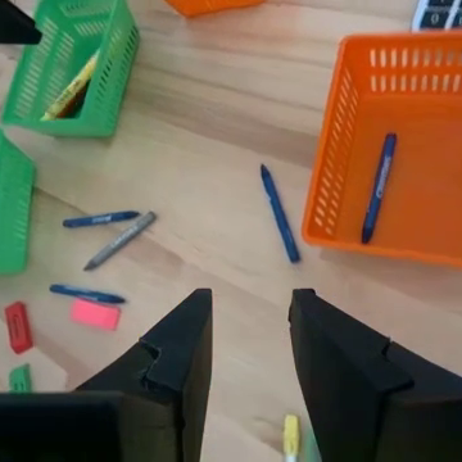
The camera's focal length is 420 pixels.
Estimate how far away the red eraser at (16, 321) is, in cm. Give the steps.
Actual size ≈ 4.9 cm
Edges: (13, 304), (23, 350)
Apparent size = √((23 − 13)² + (350 − 304)²) = 47 px
Distance = focal length × actual size / apparent size = 420 × 4.9 / 47 = 43.8 cm
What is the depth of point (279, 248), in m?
0.332
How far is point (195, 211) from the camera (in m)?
0.371
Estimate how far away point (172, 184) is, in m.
0.389
